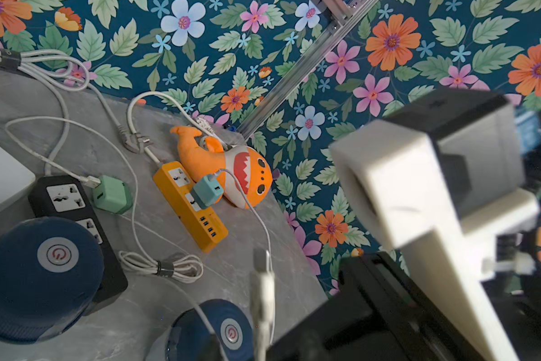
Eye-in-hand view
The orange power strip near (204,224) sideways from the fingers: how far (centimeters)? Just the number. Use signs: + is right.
-10.4
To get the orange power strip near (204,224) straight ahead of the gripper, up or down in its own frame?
down
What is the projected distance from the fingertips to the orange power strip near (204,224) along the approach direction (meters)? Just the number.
0.356
